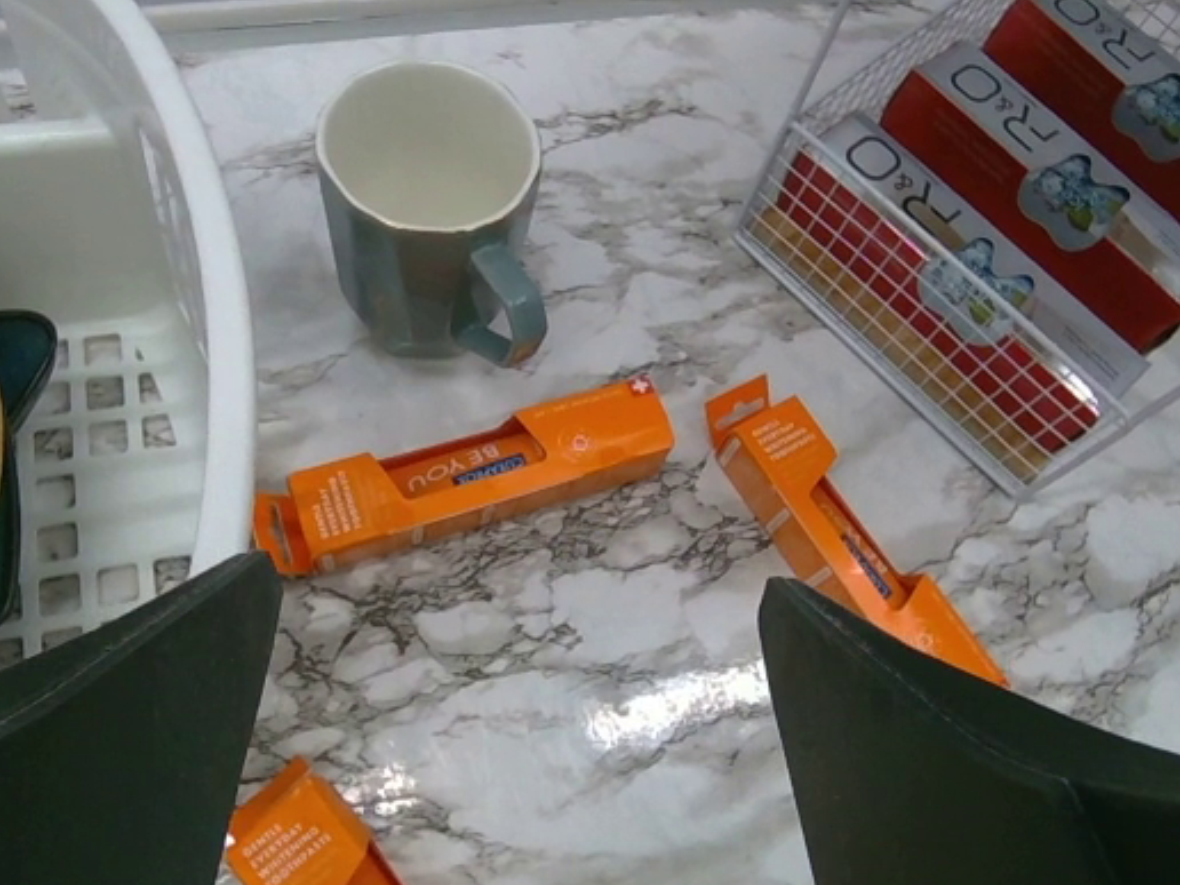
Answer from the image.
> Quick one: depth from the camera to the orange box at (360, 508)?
Approx. 35.4 cm
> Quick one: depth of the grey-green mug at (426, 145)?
Approx. 34.9 cm
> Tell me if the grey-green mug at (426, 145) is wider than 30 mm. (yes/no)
Yes
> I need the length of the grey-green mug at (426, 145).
Approx. 11.9 cm
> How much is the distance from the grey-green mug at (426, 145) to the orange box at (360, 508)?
Approx. 14.5 cm
